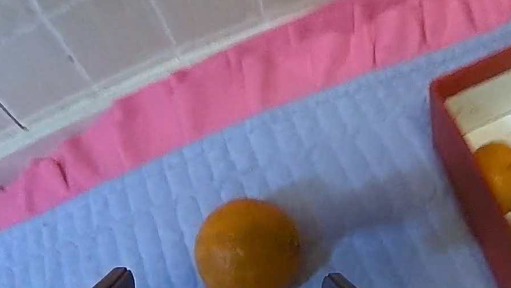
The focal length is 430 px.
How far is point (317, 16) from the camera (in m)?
0.306
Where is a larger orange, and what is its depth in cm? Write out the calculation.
Position in the image: (246, 252)
Endpoints: (198, 273), (298, 229)
Apparent size = √((298 − 198)² + (273 − 229)²) = 109 px
True size ≈ 5.6 cm
Distance = focal length × true size / apparent size = 430 × 5.6 / 109 = 22.1 cm
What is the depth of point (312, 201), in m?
0.258
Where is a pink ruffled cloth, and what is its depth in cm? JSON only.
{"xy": [229, 80], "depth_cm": 30.9}
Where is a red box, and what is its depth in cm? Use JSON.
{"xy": [483, 194], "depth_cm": 17.8}
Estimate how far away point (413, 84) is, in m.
0.280
